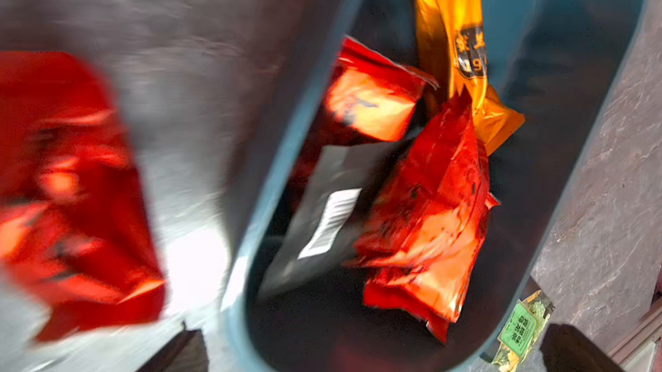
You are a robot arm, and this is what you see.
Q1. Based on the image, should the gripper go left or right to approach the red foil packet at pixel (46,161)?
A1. Left.

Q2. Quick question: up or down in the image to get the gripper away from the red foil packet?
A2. Down.

